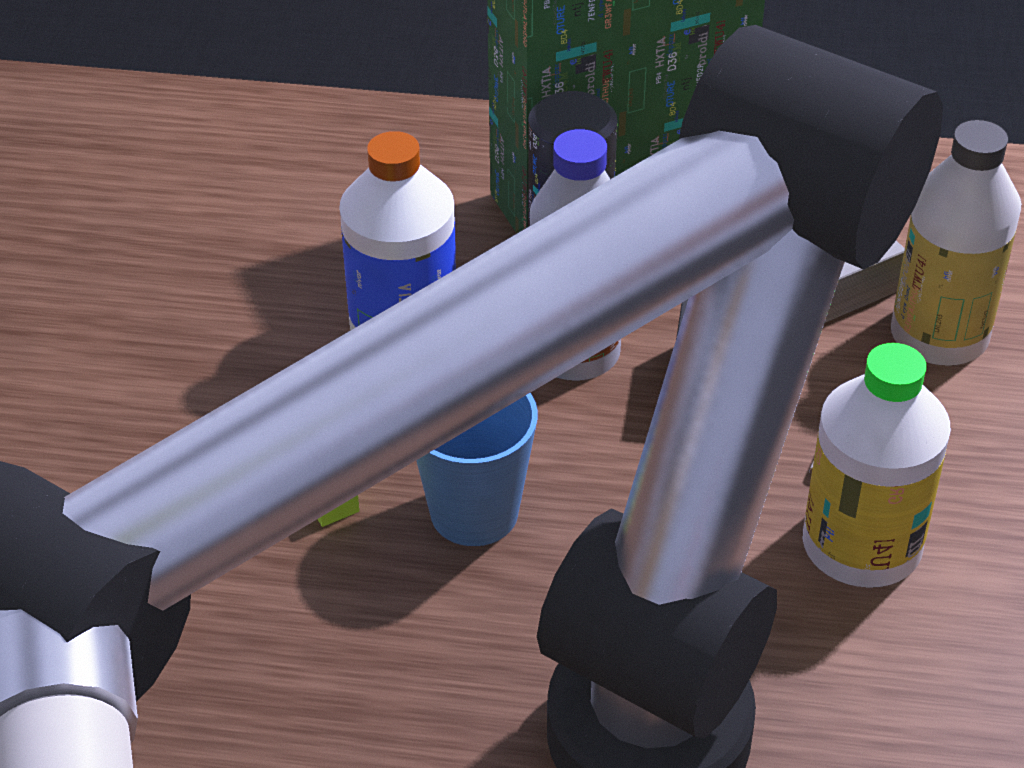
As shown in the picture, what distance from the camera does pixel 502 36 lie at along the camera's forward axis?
1202mm

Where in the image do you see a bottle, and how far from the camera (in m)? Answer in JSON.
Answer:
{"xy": [876, 471], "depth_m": 1.015}

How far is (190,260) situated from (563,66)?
279 mm

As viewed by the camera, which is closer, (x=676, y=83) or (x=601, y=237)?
(x=601, y=237)

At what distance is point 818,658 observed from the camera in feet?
3.435

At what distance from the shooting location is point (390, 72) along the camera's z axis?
8.439 feet

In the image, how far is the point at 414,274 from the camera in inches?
45.57

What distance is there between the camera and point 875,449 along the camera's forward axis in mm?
1011

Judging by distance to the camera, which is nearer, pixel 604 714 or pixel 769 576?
pixel 604 714

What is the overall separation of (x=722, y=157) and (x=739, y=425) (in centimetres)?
12.5

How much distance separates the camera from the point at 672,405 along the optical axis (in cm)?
88.2

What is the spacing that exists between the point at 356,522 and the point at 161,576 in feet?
1.100

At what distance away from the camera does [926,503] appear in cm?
104.6

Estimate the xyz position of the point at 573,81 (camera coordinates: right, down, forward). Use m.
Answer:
(0.038, -0.185, 1.198)

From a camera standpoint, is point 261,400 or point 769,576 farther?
point 769,576

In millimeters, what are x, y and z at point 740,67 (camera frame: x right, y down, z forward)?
(96, -134, 826)

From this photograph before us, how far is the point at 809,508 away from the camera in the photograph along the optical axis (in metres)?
1.080

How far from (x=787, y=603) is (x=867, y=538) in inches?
2.31
